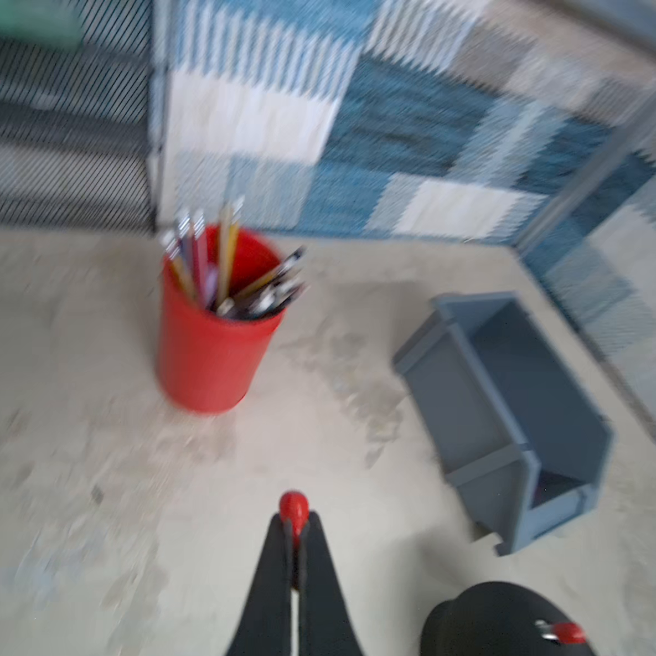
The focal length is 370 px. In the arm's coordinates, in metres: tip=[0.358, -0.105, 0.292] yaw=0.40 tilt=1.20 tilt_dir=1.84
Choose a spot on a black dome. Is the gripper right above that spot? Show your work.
Black dome: pixel (492, 618)
Where the gripper would land: (191, 619)
Error right in the picture ≈ 0.219 m
Error up in the picture ≈ -0.001 m
Picture right, in the arm's axes = (cos(yaw), sin(yaw)) = (cos(0.40), sin(0.40)) = (0.921, 0.389)
Picture up, in the arm's axes = (-sin(yaw), cos(yaw)) = (-0.389, 0.921)
Move = error right × picture right + error up × picture up = 0.219 × (0.921, 0.389) + (-0.001) × (-0.389, 0.921) = (0.202, 0.084) m
Target = tip + move = (0.358, -0.105) + (0.202, 0.084) = (0.560, -0.021) m
Length of the move = √(0.202² + 0.084²) = 0.219 m
Lined up (within 0.02 m)? 0.219 ≥ 0.02, so no
